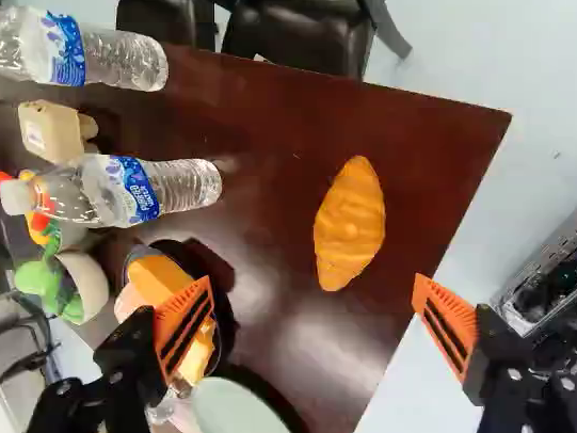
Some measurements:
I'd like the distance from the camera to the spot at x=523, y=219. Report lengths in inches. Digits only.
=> 29.9
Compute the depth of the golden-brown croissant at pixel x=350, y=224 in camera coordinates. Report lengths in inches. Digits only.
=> 9.0
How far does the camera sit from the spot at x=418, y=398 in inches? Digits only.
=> 42.5
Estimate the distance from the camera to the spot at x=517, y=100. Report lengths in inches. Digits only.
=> 27.6
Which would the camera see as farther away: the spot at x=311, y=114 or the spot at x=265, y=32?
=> spot at x=265, y=32
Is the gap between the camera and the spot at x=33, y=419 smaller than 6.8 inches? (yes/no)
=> yes
